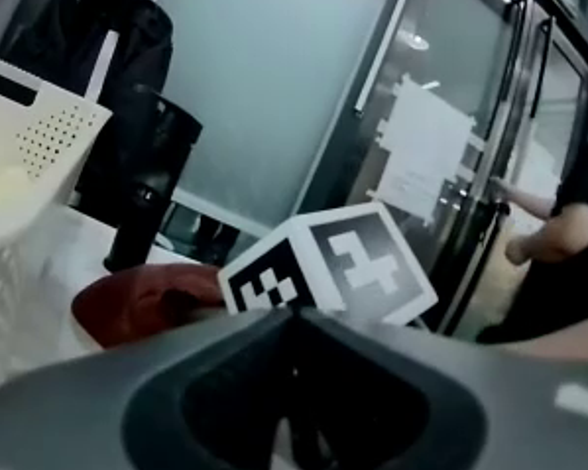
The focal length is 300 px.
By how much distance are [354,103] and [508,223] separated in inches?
44.23

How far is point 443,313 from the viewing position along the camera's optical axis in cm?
150.7

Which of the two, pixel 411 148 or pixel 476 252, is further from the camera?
pixel 476 252

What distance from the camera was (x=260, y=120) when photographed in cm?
107.2

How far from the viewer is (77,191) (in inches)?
17.81

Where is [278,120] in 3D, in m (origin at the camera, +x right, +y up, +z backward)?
(-0.061, 0.440, -1.086)

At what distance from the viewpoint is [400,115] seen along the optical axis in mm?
1155

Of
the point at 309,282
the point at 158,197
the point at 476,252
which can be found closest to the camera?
the point at 309,282

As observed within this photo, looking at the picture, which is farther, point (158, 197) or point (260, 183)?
point (260, 183)

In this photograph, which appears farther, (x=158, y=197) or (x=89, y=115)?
(x=89, y=115)

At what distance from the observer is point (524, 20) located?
3.645 feet

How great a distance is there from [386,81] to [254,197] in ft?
2.389

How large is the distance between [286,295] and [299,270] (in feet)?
0.048

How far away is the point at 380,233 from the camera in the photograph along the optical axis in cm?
16.0

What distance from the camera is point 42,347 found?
0.197 metres

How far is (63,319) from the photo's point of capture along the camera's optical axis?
0.220 meters

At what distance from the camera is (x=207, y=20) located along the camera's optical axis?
2.965ft

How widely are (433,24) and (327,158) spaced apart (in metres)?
0.839

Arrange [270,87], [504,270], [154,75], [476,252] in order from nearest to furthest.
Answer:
[154,75] < [270,87] < [476,252] < [504,270]

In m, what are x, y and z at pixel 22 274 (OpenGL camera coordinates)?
(-0.225, -0.046, -0.203)

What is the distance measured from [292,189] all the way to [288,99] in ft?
1.196

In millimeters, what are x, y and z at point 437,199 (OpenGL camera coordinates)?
(677, 146, -1322)

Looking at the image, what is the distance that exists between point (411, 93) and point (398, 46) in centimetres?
21.6
